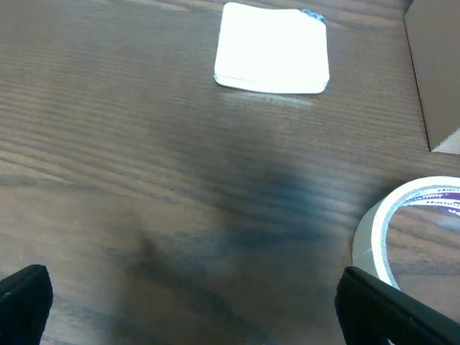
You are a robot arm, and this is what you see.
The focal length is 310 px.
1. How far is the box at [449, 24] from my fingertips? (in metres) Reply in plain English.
Roughly 0.23 m.
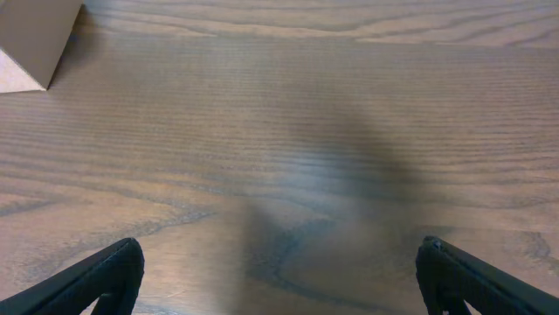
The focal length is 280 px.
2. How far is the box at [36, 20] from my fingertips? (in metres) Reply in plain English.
Roughly 0.30 m.
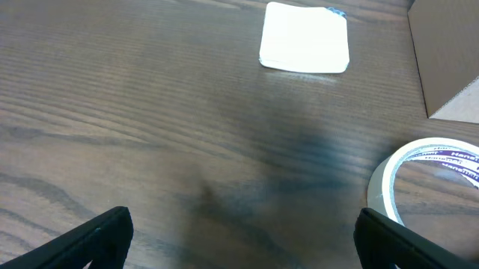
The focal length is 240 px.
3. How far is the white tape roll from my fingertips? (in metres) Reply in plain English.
Roughly 0.16 m.
